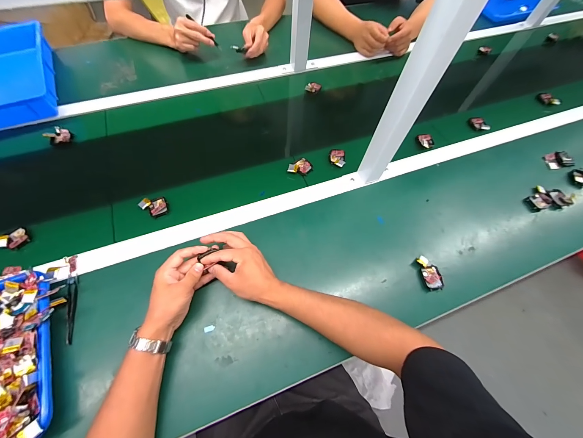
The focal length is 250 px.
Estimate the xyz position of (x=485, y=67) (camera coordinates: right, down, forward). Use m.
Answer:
(0.840, -0.655, 1.072)

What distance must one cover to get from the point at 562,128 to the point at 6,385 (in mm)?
1230

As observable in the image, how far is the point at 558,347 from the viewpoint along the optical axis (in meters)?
1.01

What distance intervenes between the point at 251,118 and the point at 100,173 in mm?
691

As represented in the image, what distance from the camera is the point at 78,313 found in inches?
16.54

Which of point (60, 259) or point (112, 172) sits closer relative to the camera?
point (60, 259)

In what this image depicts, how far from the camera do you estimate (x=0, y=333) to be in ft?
1.16

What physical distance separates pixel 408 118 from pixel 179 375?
55.5 cm

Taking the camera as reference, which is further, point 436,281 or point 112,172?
point 112,172

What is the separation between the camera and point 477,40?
1015mm

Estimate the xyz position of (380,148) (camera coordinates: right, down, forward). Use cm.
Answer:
(17.2, -13.7, 47.8)

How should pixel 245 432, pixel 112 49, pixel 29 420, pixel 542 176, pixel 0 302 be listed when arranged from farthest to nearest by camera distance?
pixel 112 49 → pixel 542 176 → pixel 245 432 → pixel 0 302 → pixel 29 420

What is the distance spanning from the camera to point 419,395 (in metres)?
0.69

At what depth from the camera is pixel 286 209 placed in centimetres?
52.5

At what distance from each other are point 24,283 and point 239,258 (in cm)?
35.1

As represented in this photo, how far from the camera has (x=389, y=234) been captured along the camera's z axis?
52.0cm

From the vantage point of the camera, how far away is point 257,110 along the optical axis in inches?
43.41

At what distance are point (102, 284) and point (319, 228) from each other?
41.9 cm

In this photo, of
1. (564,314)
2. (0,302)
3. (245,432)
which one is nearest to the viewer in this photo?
(0,302)

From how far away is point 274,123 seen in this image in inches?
45.12

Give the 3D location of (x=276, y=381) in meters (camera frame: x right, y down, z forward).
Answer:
(-0.023, 0.255, 0.388)

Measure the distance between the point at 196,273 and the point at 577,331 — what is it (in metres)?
1.52

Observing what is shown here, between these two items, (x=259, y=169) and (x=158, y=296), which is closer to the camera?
(x=158, y=296)
